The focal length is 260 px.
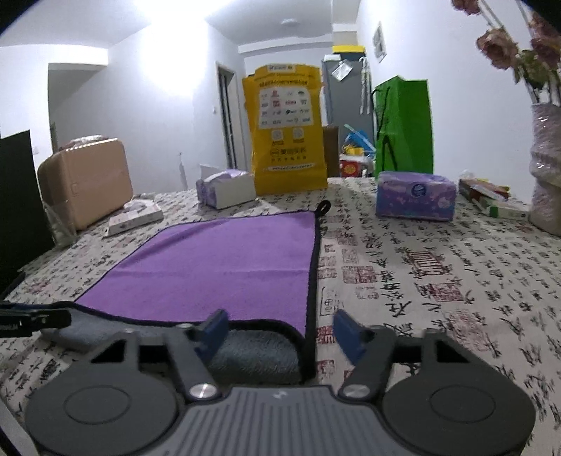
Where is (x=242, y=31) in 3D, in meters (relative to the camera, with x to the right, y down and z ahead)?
(-0.605, -3.414, 2.883)

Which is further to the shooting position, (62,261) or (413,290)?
(62,261)

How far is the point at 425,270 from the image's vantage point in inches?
9.69

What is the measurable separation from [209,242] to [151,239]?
12.4 centimetres

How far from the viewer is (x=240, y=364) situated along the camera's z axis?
0.490ft

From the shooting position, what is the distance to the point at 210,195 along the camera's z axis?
53.1cm

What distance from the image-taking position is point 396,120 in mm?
464

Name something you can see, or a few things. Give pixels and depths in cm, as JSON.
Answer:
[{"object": "towel", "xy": [217, 266], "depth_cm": 29.5}]

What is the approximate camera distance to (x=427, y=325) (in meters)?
0.177

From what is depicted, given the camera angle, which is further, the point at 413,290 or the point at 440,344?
the point at 413,290

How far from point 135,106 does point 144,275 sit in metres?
3.241

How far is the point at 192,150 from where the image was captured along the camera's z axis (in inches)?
104.34

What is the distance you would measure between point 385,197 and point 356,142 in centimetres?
242.9

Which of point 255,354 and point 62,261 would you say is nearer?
point 255,354

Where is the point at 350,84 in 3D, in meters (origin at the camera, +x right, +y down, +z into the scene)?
(0.790, -1.945, 2.471)

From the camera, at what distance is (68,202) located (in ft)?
1.518

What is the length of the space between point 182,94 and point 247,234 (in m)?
2.856

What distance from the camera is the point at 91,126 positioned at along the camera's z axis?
255.4cm
